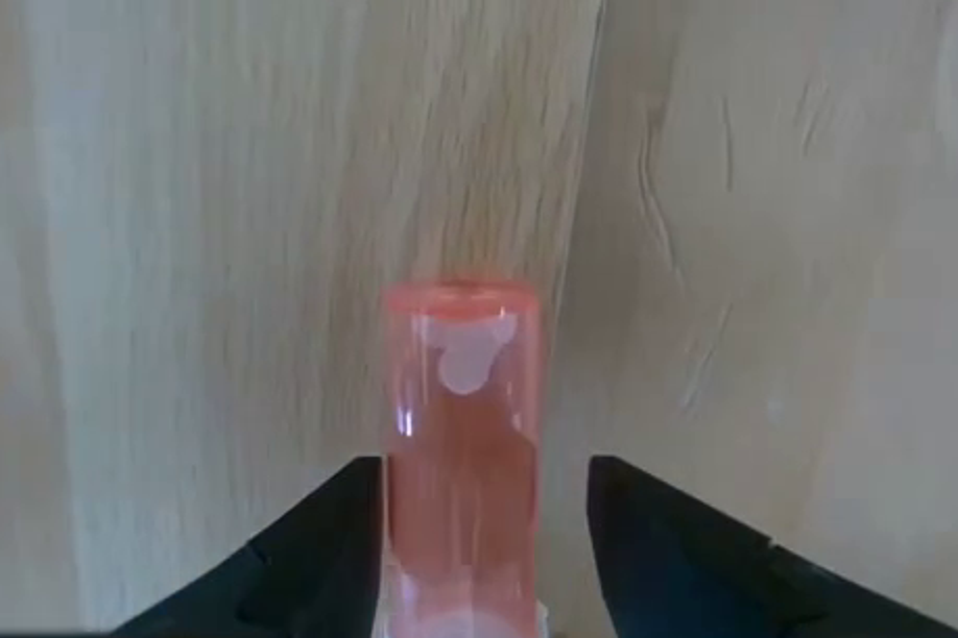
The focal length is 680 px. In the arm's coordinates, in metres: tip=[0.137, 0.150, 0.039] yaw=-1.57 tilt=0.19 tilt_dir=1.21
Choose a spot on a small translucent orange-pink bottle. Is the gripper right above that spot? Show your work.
Small translucent orange-pink bottle: pixel (462, 488)
Spot straight below the gripper: (497, 483)
Error right in the image ≈ -0.004 m
Error up in the image ≈ 0.002 m
Image right, in the arm's axes = (cos(yaw), sin(yaw)) = (cos(-1.57), sin(-1.57)) = (0.001, -1.000)
Image up, in the arm's axes = (-sin(yaw), cos(yaw)) = (1.000, 0.001)
Move = error right × image right + error up × image up = -0.004 × (0.001, -1.000) + 0.002 × (1.000, 0.001) = (0.002, 0.004) m
Target = tip + move = (0.137, 0.150) + (0.002, 0.004) = (0.139, 0.154) m
Distance to move = √(0.002² + 0.004²) = 0.004 m
Lined up (within 0.02 m)? 0.004 < 0.02, so yes
